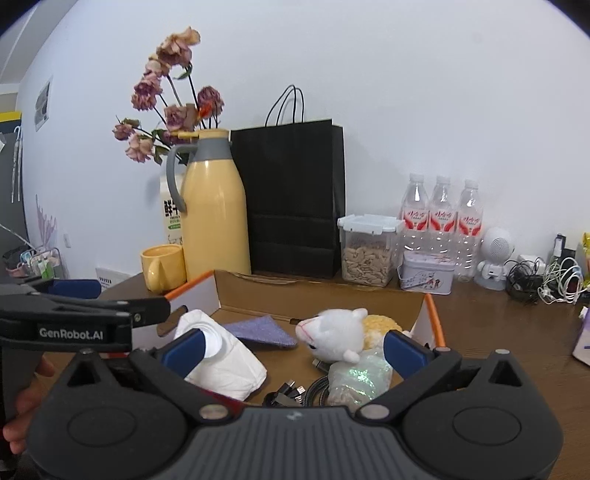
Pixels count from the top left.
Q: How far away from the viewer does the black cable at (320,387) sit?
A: It's roughly 26.0 centimeters from the lens.
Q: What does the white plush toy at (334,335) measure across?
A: Just about 5.9 centimeters.
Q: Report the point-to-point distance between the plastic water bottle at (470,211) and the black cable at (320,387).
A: About 47.3 centimeters apart.
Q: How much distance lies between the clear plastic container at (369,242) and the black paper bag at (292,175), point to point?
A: Roughly 20.6 centimeters.
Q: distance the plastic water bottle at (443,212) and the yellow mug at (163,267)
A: Roughly 58.0 centimeters in a straight line.
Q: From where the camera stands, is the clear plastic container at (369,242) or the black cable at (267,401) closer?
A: The black cable is the nearer one.
